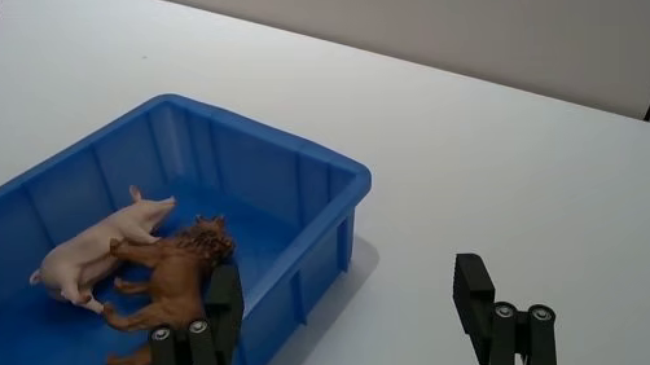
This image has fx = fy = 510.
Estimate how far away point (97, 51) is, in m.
0.593
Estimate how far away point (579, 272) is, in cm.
33.5
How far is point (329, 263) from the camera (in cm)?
30.9
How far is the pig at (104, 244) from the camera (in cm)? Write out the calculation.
Physical span ~ 8.1 cm
Edge pixels: (60, 300), (141, 199)
Span in pixels = sqrt((141 - 60)**2 + (300 - 199)**2) = 129 px
Distance from the camera = focal length * physical span / span in pixels = 510 * 8.1 / 129 = 32.0 cm
